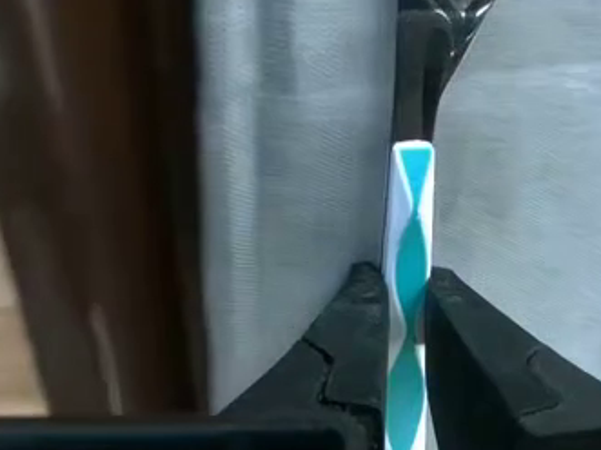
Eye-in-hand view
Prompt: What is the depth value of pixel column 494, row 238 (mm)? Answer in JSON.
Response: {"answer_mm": 115}

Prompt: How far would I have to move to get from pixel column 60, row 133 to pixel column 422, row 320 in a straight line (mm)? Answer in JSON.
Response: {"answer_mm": 63}

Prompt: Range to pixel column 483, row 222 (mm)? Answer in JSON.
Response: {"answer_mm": 112}

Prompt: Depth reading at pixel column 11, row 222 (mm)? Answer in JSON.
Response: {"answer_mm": 90}

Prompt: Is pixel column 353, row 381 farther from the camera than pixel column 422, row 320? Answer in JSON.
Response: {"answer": false}

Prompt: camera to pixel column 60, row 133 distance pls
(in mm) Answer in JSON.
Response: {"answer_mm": 82}

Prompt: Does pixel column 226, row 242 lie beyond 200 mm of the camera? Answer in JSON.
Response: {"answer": false}

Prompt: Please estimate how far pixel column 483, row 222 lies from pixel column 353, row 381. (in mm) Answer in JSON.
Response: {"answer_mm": 58}

